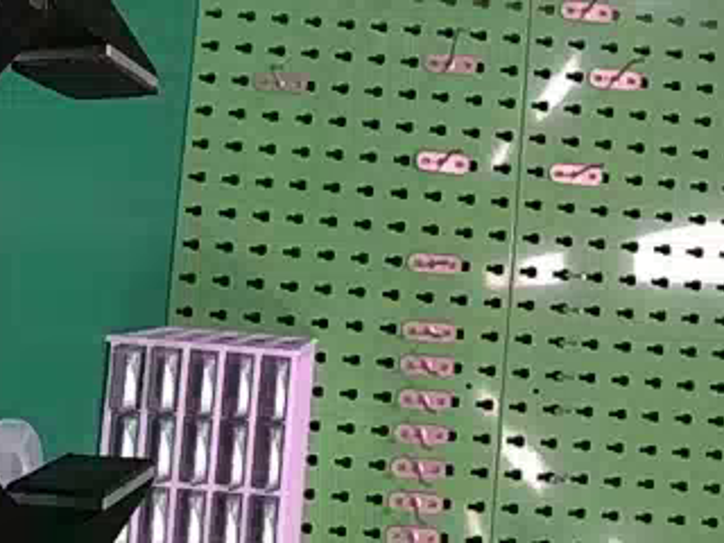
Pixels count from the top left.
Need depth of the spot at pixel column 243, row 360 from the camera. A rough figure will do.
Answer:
57 centimeters
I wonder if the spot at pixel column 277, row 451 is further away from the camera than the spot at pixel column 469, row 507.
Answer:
no
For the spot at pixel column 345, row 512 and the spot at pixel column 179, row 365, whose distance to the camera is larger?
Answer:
the spot at pixel column 345, row 512
